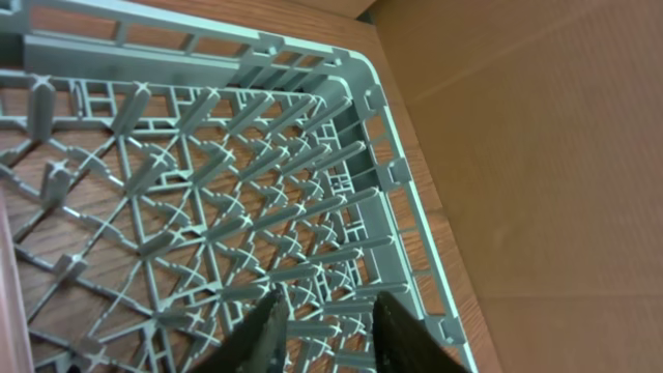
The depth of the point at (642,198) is 412 mm.
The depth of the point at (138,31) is 270 mm.
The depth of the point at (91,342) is 227 mm.
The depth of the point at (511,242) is 529 mm.
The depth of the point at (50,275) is 227 mm.
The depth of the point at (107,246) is 252 mm.
